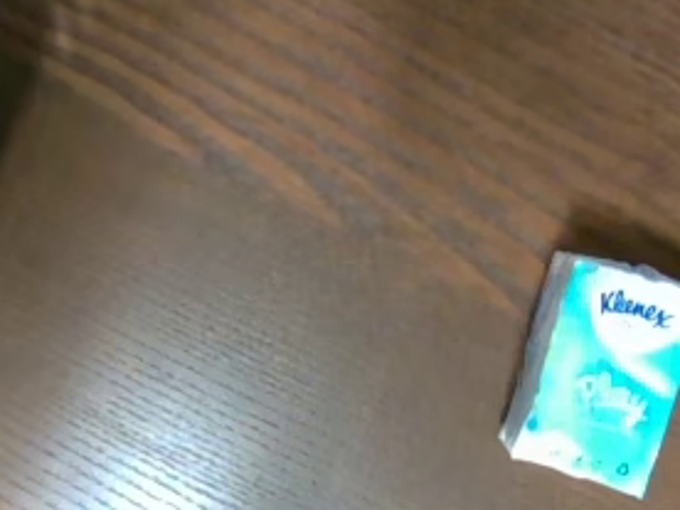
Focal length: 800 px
- the point at [503, 301] range from camera (inches): 12.0
- the point at [75, 210] range from camera (inches): 12.2
- the point at [378, 134] range from camera (inches): 12.0
- the point at [425, 200] range from camera (inches): 12.0
- the point at [649, 425] range from camera (inches): 10.8
- the point at [548, 72] range from camera (inches): 12.0
- the point at [425, 200] to the point at [321, 353] straight line (inches): 2.8
